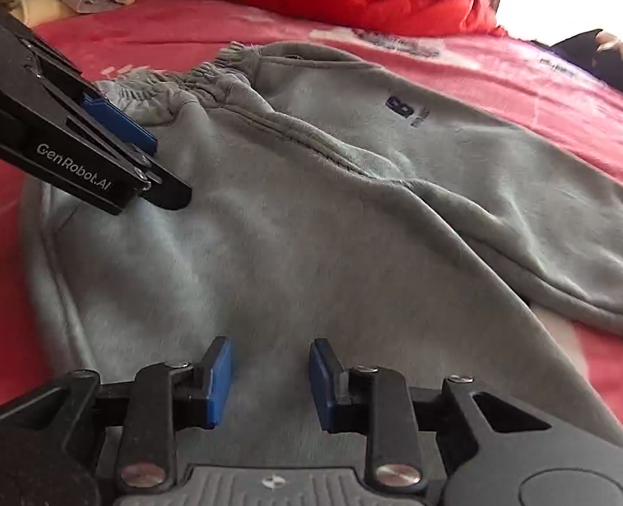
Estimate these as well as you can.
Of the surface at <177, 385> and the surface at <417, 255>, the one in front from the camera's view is the surface at <177, 385>.
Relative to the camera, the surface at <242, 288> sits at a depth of 7 inches.
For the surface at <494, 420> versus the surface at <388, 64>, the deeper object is the surface at <388, 64>.
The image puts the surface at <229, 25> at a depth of 18 inches.
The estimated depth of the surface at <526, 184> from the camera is 11 inches.
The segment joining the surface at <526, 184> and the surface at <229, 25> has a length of 15 inches.
